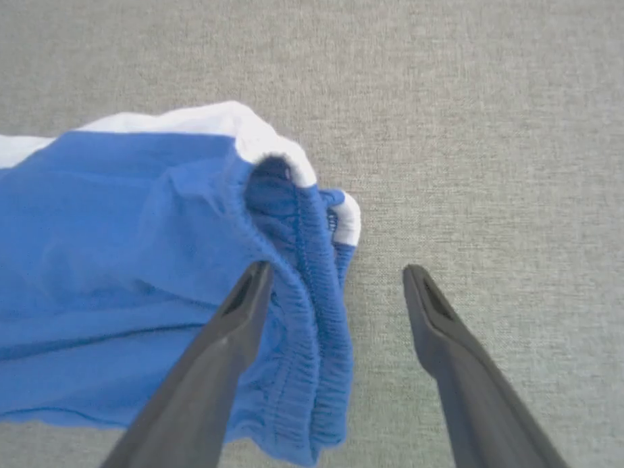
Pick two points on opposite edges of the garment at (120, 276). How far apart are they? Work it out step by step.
Physical size ~ 14.2 cm
Endpoints: (112, 426), (129, 113)
Size in pixels = sqrt((129 - 112)**2 + (426 - 113)**2) = 313 px
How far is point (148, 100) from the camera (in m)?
0.165
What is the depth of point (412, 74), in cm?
15.1
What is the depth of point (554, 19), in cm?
15.0
